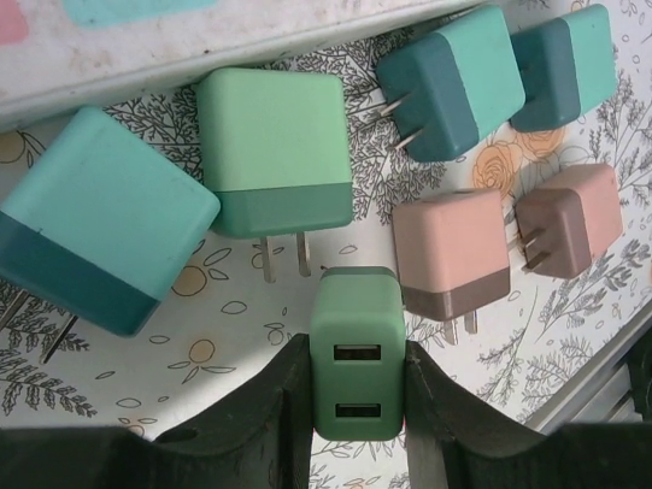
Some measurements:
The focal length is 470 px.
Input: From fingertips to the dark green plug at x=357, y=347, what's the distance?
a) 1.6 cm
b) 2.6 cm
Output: b
